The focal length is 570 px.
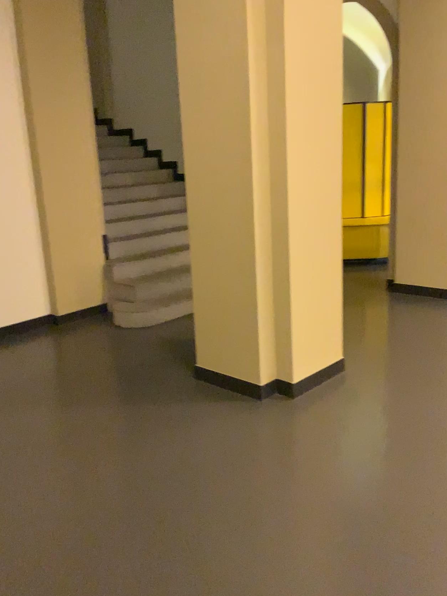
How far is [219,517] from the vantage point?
7.48 ft

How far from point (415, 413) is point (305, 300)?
857 mm

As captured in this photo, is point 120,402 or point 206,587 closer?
point 206,587

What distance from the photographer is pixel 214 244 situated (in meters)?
3.31

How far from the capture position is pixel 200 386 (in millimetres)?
3572

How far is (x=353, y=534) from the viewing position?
215 centimetres

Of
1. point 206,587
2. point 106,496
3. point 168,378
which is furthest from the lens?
point 168,378

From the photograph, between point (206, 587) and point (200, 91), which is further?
point (200, 91)

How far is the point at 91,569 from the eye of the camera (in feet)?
6.67

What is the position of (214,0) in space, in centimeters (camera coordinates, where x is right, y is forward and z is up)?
(-5, 294, 156)

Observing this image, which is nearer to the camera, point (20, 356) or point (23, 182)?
point (20, 356)

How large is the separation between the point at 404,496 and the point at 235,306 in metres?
1.39

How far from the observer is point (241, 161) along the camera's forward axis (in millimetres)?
3091

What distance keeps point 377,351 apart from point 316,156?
1523 millimetres

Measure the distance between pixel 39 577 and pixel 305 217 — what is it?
220 centimetres

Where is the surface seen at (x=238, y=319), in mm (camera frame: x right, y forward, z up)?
(86, 3336, -125)

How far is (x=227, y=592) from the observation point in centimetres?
191

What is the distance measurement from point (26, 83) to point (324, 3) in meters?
2.72

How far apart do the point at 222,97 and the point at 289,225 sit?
0.79m

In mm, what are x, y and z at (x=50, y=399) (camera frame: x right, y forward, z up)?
(-1048, 3470, -618)

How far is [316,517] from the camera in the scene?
7.40 ft

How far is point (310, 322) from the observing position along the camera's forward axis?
3439 millimetres

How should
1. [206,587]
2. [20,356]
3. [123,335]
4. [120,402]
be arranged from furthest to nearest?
[123,335], [20,356], [120,402], [206,587]
